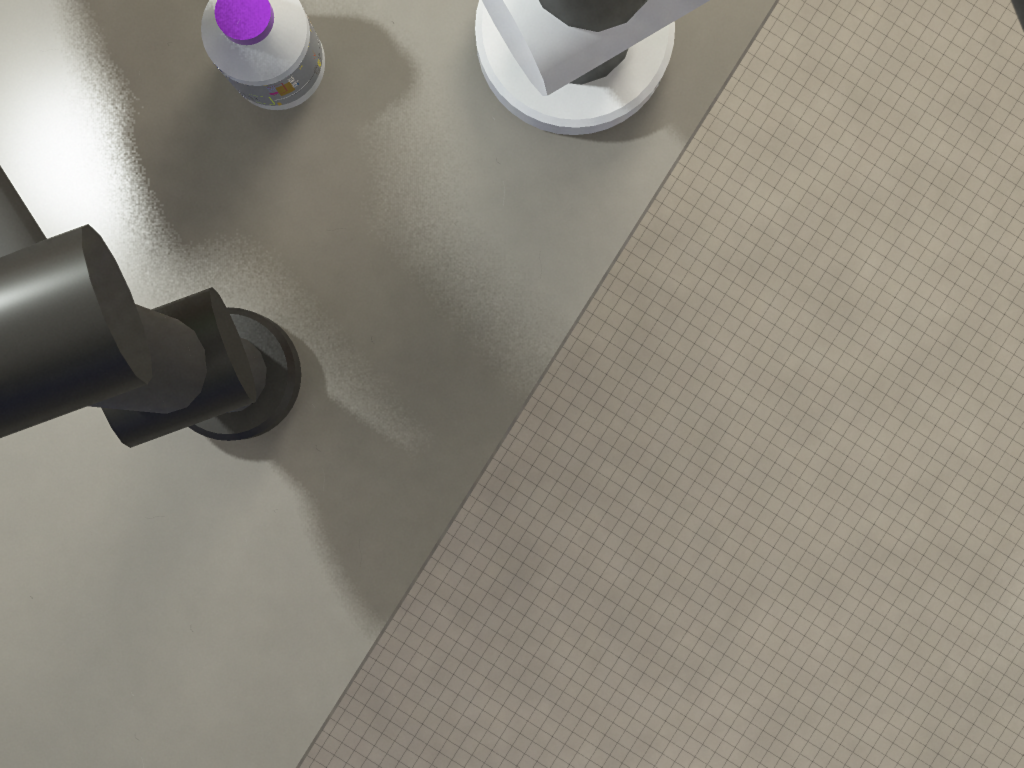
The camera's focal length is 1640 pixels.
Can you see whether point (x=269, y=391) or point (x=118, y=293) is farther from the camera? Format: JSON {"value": "point (x=269, y=391)"}
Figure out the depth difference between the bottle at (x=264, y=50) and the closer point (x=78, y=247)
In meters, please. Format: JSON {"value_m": 0.341}
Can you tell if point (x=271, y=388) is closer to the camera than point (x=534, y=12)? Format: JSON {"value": false}
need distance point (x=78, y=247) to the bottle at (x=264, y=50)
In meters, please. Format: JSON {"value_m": 0.368}
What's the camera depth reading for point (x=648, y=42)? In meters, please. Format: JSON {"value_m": 0.968}
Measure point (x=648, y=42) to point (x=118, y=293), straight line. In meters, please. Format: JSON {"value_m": 0.473}
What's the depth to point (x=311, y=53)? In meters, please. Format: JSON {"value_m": 0.943}
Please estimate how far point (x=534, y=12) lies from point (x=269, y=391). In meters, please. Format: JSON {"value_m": 0.289}
